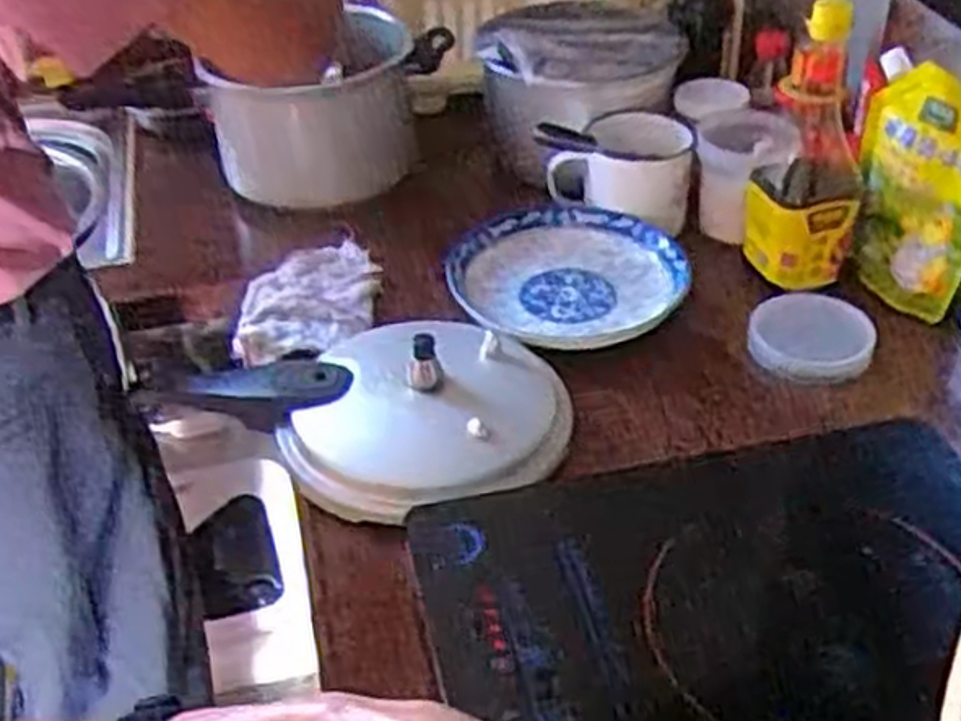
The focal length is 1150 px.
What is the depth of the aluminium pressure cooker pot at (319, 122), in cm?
116.7
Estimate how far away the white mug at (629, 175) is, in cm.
111.5
